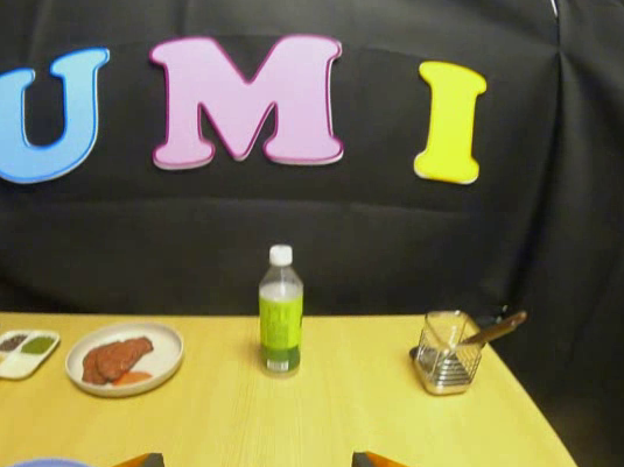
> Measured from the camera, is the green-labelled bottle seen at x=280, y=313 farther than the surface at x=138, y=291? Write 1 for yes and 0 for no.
0
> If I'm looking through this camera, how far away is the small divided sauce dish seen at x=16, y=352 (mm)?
It's 505 mm away.
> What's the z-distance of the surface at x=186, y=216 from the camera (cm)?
The depth is 69.6 cm.
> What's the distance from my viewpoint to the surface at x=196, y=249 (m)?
0.716 m from the camera.
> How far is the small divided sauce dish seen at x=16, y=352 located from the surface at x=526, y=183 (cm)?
Just about 109.5 cm.
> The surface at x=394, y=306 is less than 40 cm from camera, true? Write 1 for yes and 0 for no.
0
